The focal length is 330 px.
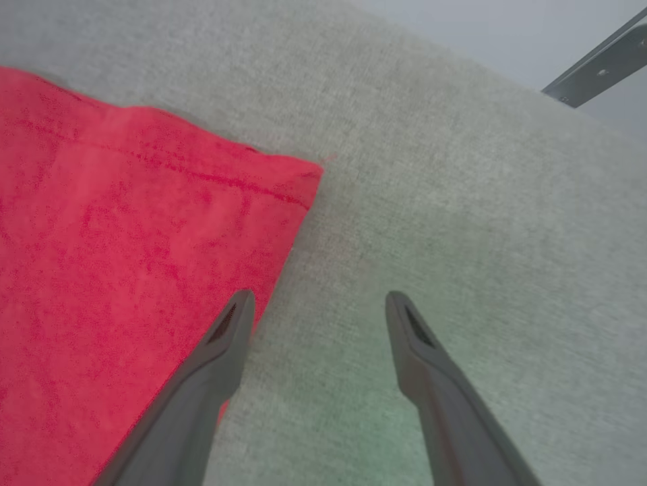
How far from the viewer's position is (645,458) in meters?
0.15

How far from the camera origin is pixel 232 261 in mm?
132

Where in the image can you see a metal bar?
(613,60)

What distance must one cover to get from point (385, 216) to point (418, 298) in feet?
0.12

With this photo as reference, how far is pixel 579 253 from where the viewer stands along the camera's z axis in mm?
161

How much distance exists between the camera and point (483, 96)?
16.7 centimetres

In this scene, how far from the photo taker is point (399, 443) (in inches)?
5.33

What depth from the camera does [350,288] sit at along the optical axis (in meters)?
0.14

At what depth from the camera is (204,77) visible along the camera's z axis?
0.15m

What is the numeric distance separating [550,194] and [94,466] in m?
0.23

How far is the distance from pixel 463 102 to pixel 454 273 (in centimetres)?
8.5

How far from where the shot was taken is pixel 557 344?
152mm

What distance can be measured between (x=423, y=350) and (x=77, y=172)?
0.14 metres

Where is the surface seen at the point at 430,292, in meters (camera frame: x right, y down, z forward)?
(0.046, 0.021, 0.145)

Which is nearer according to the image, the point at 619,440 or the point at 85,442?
the point at 85,442

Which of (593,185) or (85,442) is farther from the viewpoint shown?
(593,185)

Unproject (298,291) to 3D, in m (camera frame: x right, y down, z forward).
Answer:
(-0.010, 0.020, 0.137)
